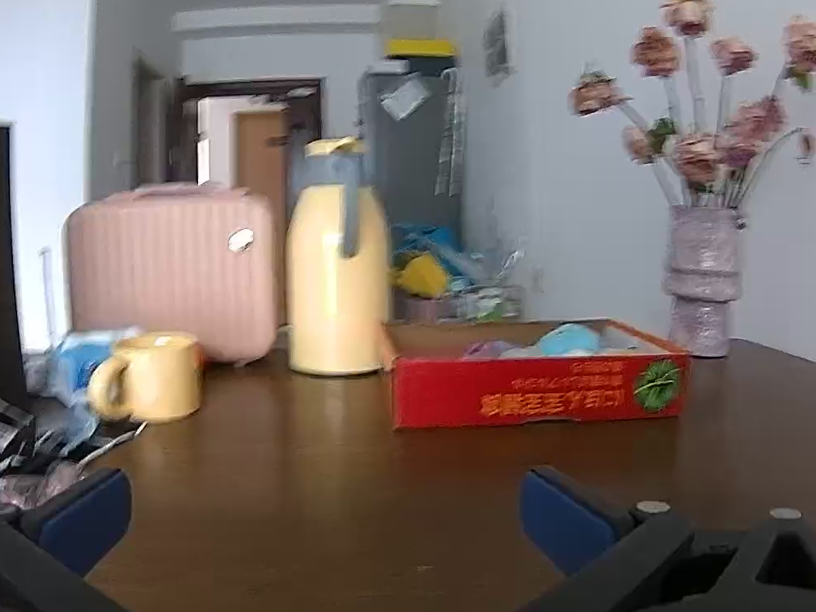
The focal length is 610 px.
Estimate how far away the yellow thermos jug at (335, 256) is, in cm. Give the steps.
Physical size ≈ 13.7 cm
Edges: (287, 258), (389, 255)
Size in pixels = sqrt((389 - 287)^2 + (258 - 255)^2) = 102 px
Depth = focal length * physical size / size in pixels = 610 * 13.7 / 102 = 81.9 cm
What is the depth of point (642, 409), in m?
0.584
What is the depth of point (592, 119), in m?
1.686
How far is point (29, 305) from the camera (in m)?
2.930
